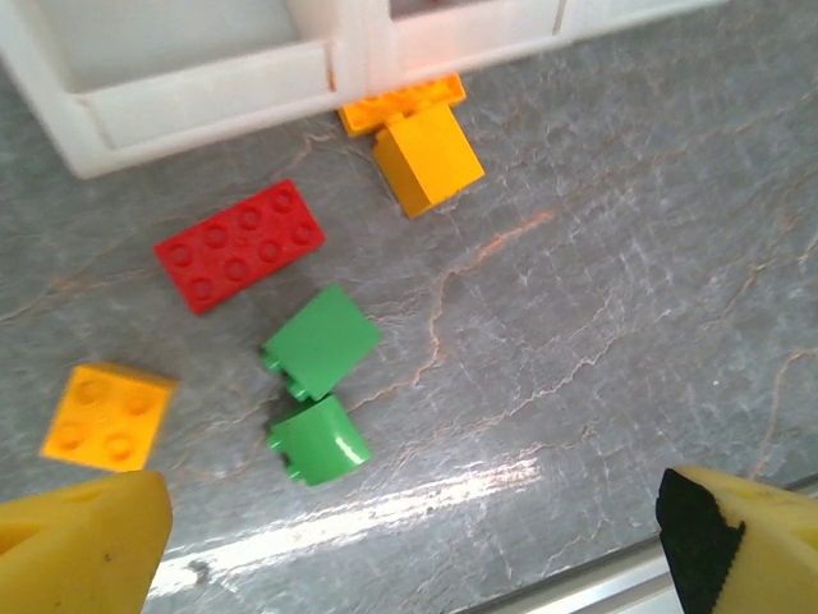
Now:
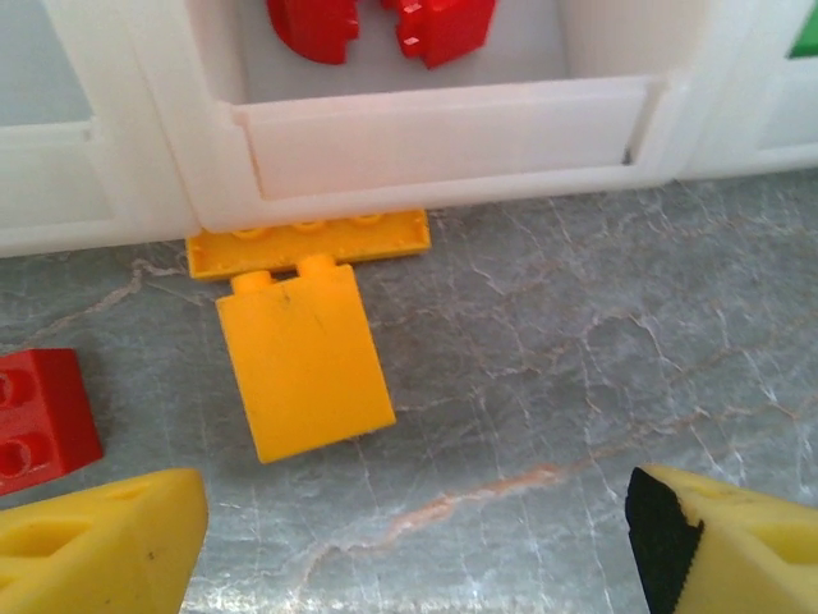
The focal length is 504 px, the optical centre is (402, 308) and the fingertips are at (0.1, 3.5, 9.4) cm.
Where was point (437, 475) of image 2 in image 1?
[492, 224]
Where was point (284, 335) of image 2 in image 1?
[425, 139]
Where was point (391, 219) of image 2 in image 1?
[443, 84]
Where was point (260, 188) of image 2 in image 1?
[401, 66]
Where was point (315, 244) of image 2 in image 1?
[407, 102]
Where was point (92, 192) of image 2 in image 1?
[323, 77]
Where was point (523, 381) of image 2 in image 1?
[521, 168]
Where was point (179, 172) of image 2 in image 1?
[368, 61]
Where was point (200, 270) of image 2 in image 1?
[356, 125]
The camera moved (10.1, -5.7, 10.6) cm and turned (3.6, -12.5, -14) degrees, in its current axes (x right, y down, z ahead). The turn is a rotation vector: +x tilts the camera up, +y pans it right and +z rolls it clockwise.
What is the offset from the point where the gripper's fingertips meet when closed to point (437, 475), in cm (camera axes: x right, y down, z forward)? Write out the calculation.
Same point in image 1: (492, 224)
Lens distortion: small
With the camera's turn undone = (492, 224) rotated by (-3.6, 12.5, 14) degrees = (625, 291)
Disparity in x = 625 − 437 = 188 px
Pixels from centre = 625 − 402 = 223 px
Depth = (focal length × move right − pixels from centre × move ahead) / disparity = (504 × 10.1 − 223 × 10.6) / 188 = (5090.4 − 2363.8) / 188 = 2726.6 / 188 = 14.5 cm
Right of the camera = (x − centre x) × depth / focal length = (437 − 402) × 14.5 / 504 = 1.0 cm
Down from the camera = (y − centre y) × depth / focal length = (475 − 308) × 14.5 / 504 = 4.8 cm
Offset = (right, down, depth) − fingertips = (1.0, 4.8, 14.5) − (0.1, 3.5, 9.4) = (0.9, 1.3, 5.1) cm
If I closed now, would that point be between the fingertips? no
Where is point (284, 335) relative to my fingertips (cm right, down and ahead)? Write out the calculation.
Same point in image 1: (425, 139)
Lens distortion: small
With the camera's turn undone = (425, 139) rotated by (-3.6, 12.5, 14) degrees = (574, 191)
Disparity in x = 574 − 284 = 290 px
Pixels from centre = 574 − 402 = 172 px
Depth = (focal length × move right − pixels from centre × move ahead) / disparity = (504 × 10.1 − 172 × 10.6) / 290 = (5090.4 − 1823.2) / 290 = 3267.2 / 290 = 11.3 cm
Right of the camera = (x − centre x) × depth / focal length = (284 − 402) × 11.3 / 504 = -2.6 cm
Down from the camera = (y − centre y) × depth / focal length = (335 − 308) × 11.3 / 504 = 0.6 cm
Offset = (right, down, depth) − fingertips = (-2.6, 0.6, 11.3) − (0.1, 3.5, 9.4) = (-2.7, -2.9, 1.9) cm
If I closed now, would that point be between the fingertips? no
